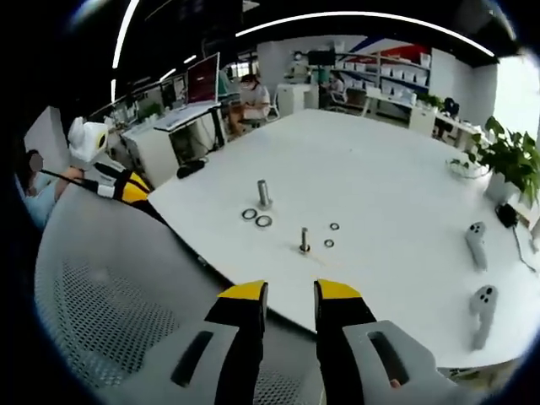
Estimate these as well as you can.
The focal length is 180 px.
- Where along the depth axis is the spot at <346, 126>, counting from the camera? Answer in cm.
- 83.7 cm
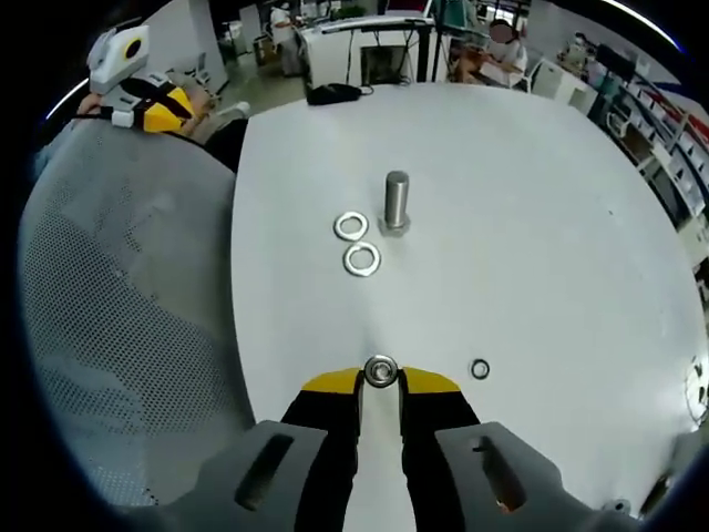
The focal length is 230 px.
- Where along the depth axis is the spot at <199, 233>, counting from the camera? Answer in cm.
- 22.8 cm
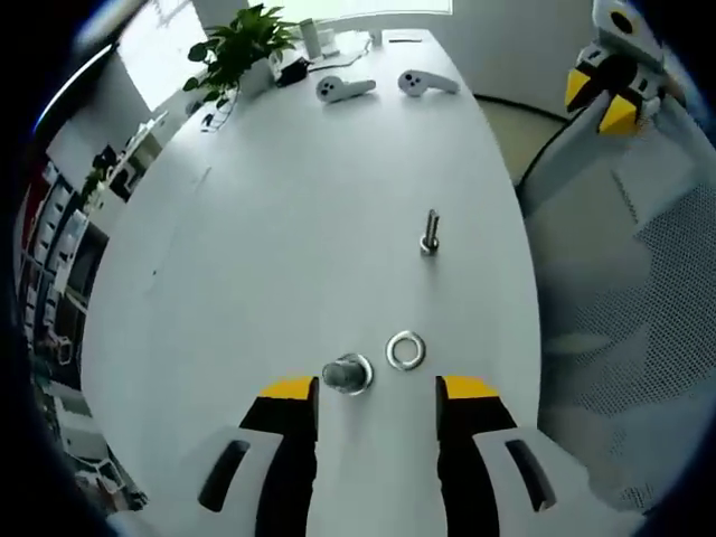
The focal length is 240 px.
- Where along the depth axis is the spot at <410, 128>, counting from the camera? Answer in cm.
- 34.5 cm
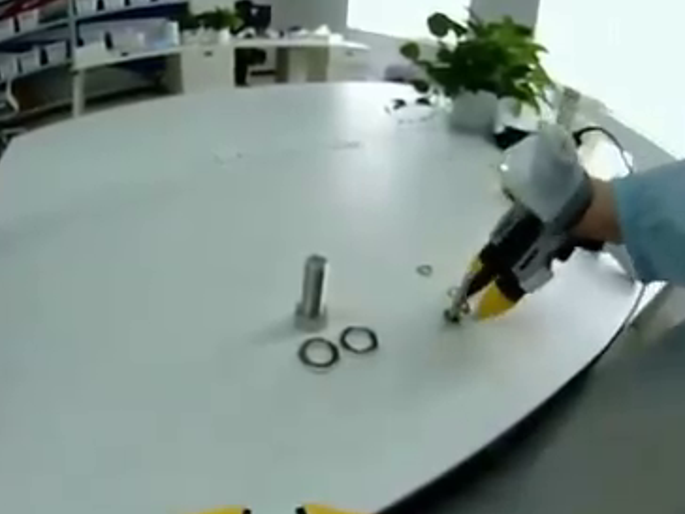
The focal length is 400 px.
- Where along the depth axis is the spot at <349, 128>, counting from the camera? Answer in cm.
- 88.3 cm
